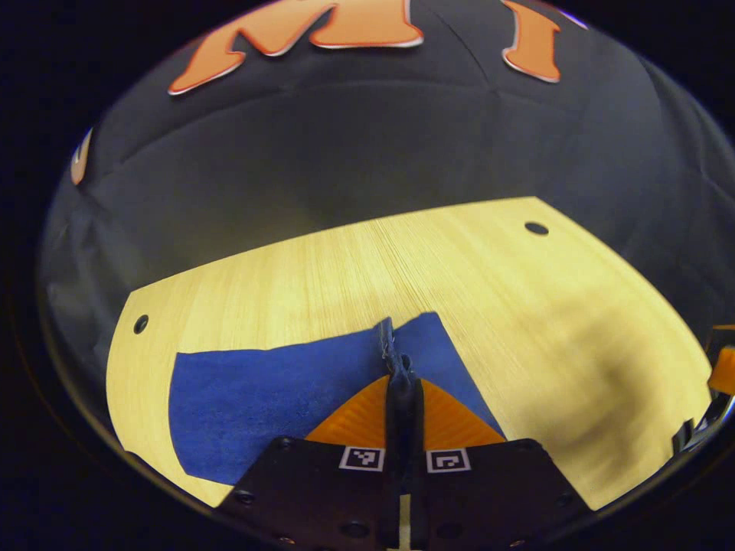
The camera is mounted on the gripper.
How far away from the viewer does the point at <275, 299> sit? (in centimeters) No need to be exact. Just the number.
38
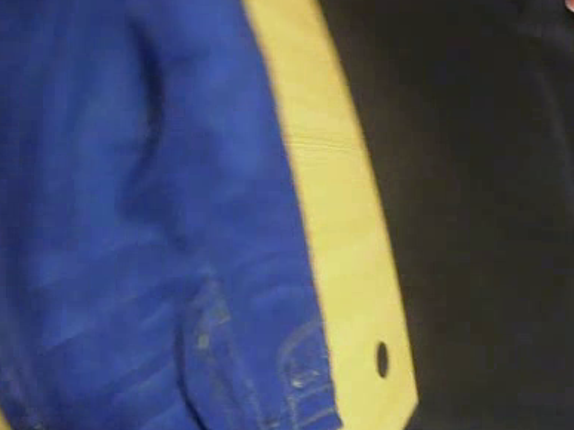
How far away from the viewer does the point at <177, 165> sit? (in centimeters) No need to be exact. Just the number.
30
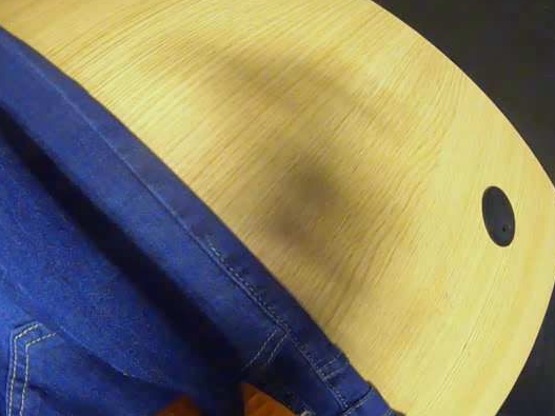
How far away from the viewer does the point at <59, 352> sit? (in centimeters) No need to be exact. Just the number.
11
